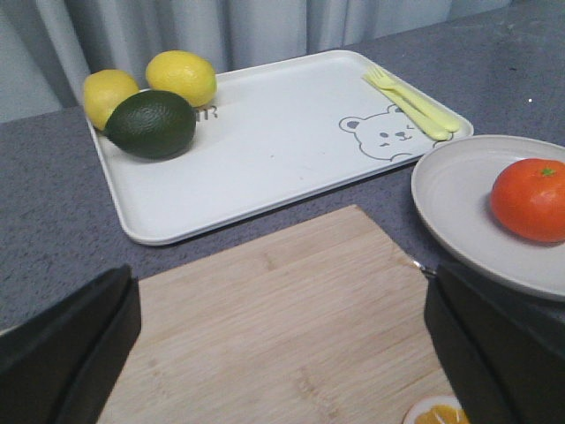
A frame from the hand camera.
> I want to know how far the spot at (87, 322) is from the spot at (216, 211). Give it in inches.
11.9 inches.
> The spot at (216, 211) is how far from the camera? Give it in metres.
0.384 metres.
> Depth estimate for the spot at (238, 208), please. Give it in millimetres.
388 millimetres.
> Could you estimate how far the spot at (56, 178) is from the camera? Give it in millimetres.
424 millimetres.
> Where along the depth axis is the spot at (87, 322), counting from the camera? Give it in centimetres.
8.2 centimetres.
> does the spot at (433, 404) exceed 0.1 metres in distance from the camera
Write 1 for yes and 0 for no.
1
